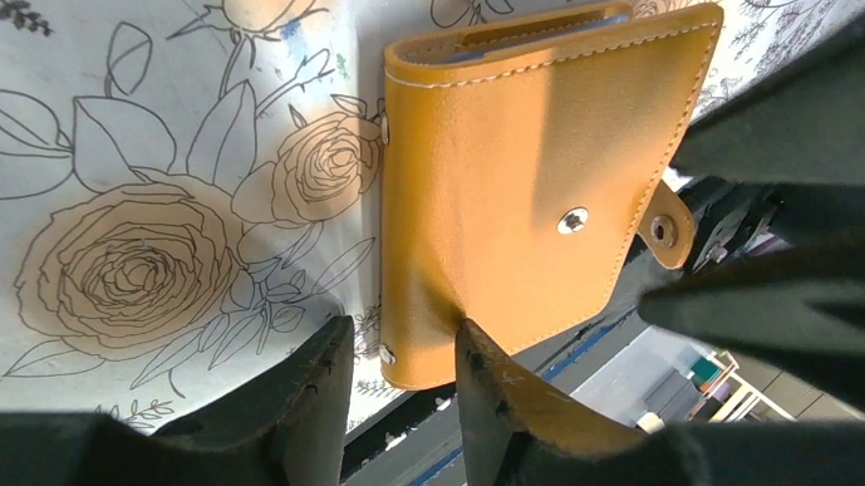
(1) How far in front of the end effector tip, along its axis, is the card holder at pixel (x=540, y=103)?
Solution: 0.4in
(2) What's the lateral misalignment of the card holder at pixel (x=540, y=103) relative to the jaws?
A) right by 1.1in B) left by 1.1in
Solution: A) right by 1.1in
